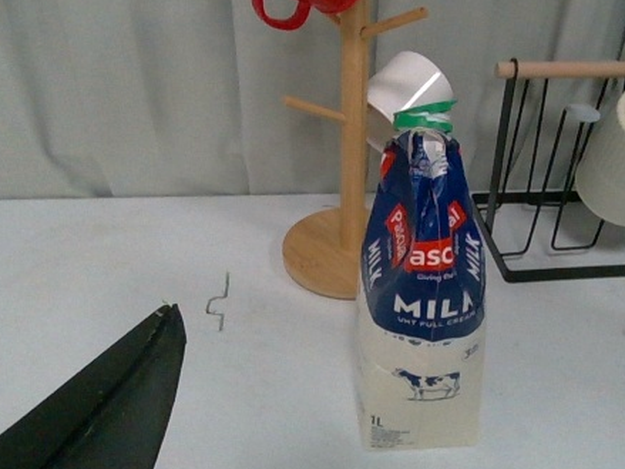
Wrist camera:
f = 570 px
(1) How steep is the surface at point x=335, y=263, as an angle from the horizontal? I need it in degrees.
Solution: 1 deg
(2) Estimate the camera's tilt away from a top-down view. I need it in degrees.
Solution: 54 deg
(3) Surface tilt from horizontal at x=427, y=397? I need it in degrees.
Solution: 81 deg
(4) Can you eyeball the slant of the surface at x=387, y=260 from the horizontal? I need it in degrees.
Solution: 60 deg
